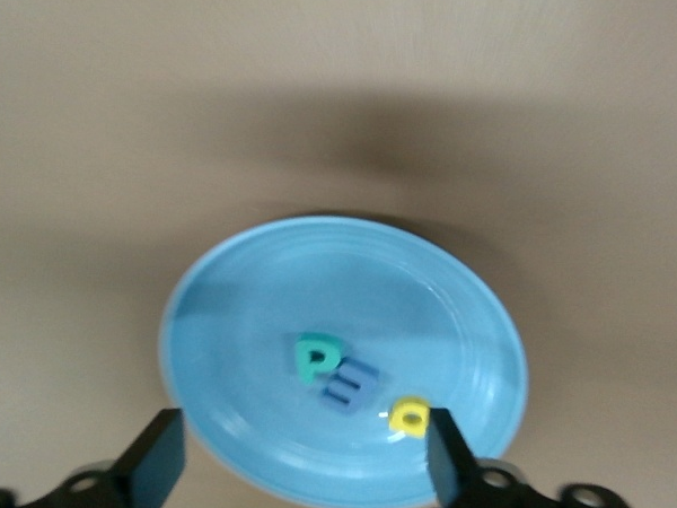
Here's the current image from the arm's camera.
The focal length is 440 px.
Now find how far point column 31, row 246 is from point column 344, row 224. I need it in inches. Tell me briefly. Answer: About 7.7 in.
Now find how far point column 361, row 130 is from point column 192, row 95. I need it in inches. Tell me briefly. Answer: About 3.3 in.
Now find how far point column 406, row 224 is from point column 357, row 410. I need it in inches. Tell me briefly. Answer: About 4.8 in.
What is the distance between the camera and point column 192, row 95, in inches? Tell me briefly. Answer: I'd say 8.3 in.
point column 31, row 246 or point column 361, row 130 nearer to camera
Tell me briefly. Answer: Point column 361, row 130 is nearer the lens.
Report the depth value at point column 344, row 224. I need it in inches. Tell me briefly. Answer: Roughly 7.9 in from the viewpoint.
Between point column 507, row 453 and point column 406, row 224, what's closest to the camera? Tell me briefly. Answer: Point column 406, row 224 is nearer the lens.
Find the depth of point column 357, row 410. I need it in inches. Tell me briefly. Answer: The depth is 10.5 in.
